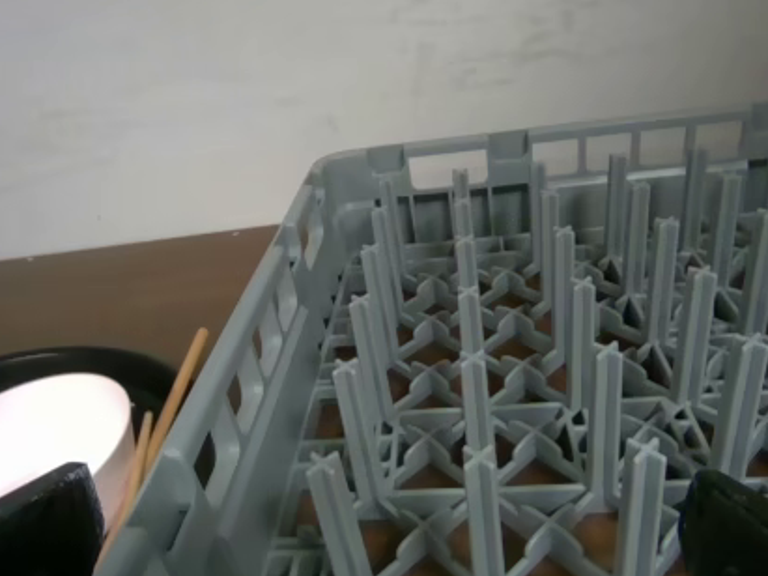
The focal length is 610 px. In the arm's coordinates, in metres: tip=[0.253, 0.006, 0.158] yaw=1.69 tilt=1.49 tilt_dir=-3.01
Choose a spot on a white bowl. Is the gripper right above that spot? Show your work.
White bowl: pixel (53, 425)
Where the gripper would land: below the picture
Offset right in the picture ≈ -0.218 m
Offset up in the picture ≈ 0.200 m
Picture right, in the arm's axes = (cos(yaw), sin(yaw)) = (cos(1.69), sin(1.69)) = (-0.119, 0.993)
Picture up, in the arm's axes = (-sin(yaw), cos(yaw)) = (-0.993, -0.119)
Move = offset right × picture right + offset up × picture up = -0.218 × (-0.119, 0.993) + 0.200 × (-0.993, -0.119) = (-0.173, -0.240) m
Goal = tip + move = (0.253, 0.006) + (-0.173, -0.240) = (0.080, -0.234) m
Length of the move = √((-0.173)² + (-0.240)²) = 0.296 m
Lined up (within 0.02 m)? 0.296 ≥ 0.02, so no
